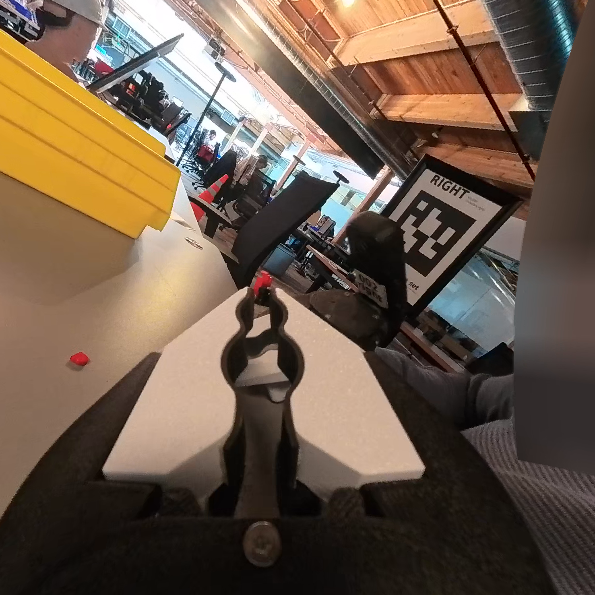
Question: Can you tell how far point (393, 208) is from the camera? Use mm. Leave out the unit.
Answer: 861

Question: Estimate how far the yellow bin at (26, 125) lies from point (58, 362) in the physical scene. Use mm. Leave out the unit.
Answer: 269

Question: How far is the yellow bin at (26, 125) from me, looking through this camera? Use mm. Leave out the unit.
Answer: 299

